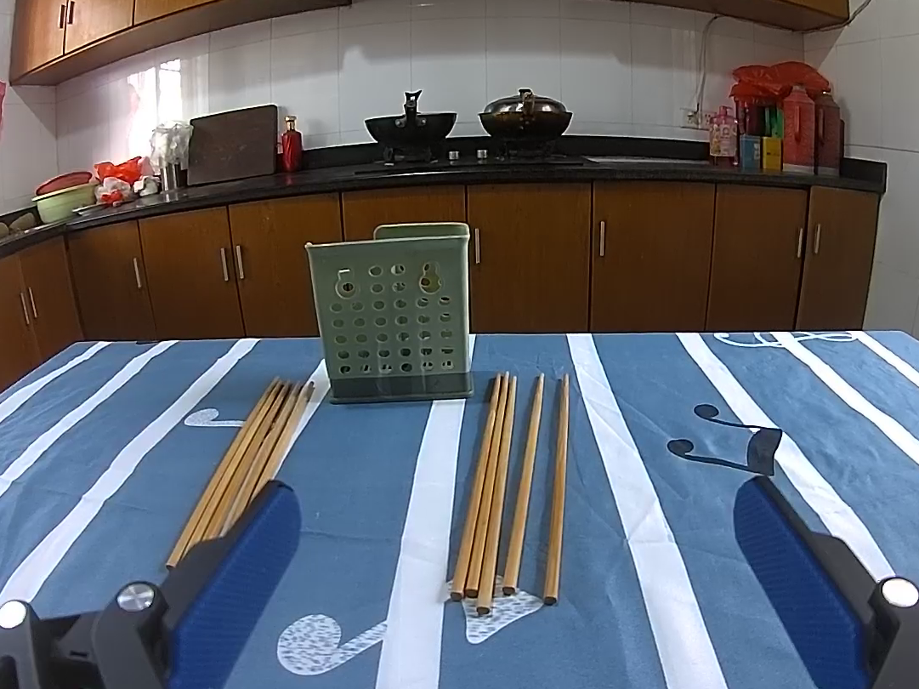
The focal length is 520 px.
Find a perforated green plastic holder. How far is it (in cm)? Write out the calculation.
Pixel: (392, 298)
Edges: (317, 315), (467, 309)
Span in pixels = sqrt((467 - 317)^2 + (315 - 309)^2) = 150 px
True span ≈ 12.8 cm
Distance = focal length * true span / span in pixels = 520 * 12.8 / 150 = 44.4 cm
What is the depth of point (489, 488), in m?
0.329
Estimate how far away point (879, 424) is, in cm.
39.2
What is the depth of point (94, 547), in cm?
23.9
